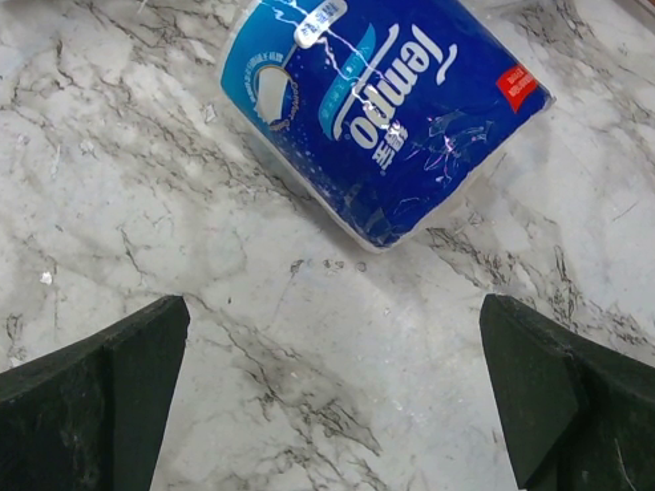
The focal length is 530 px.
What's the as-the-crow-flies distance from the point at (x=36, y=90) to the blue-wrapped roll at (x=388, y=86)?
a) 21 cm
b) 10 cm
-> a
What's the as-the-crow-flies distance from the point at (x=443, y=167) to the point at (x=610, y=97)?
a) 18 cm
b) 7 cm
c) 11 cm
-> a
What's the camera depth reading for the blue-wrapped roll at (x=388, y=86)?
a) 20 cm
b) 29 cm
-> a
Does the point at (x=609, y=98) lie beyond 10 cm of the camera?
a) Yes
b) No
-> a
Along the viewing direction, how far away is the point at (x=116, y=19)?
a) 30 cm
b) 176 cm
c) 98 cm
d) 54 cm
-> a
The point at (x=505, y=362) is how far from the camera?
a) 18 cm
b) 8 cm
c) 12 cm
-> c
Depth order question: does the point at (x=443, y=167) come after the point at (x=36, y=90) going away from the camera?
a) Yes
b) No
-> b
